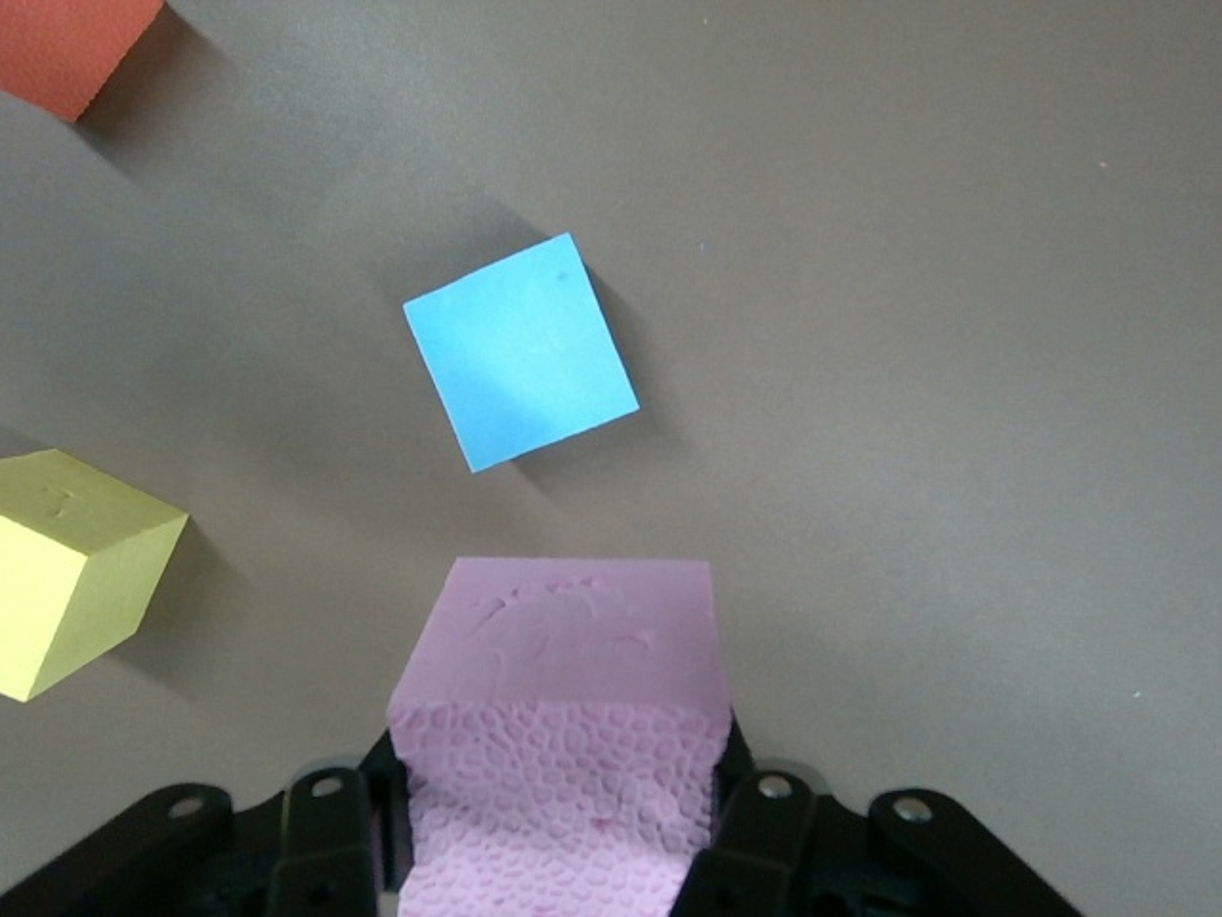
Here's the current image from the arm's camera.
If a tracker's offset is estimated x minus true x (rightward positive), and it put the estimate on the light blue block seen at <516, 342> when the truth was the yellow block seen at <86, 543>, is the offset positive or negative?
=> positive
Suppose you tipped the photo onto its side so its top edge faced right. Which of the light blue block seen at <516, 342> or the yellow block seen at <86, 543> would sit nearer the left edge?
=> the yellow block
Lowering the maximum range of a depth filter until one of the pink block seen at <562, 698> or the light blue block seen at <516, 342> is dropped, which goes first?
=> the light blue block
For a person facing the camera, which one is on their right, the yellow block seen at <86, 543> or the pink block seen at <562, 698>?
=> the yellow block
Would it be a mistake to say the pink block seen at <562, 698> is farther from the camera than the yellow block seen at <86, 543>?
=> yes
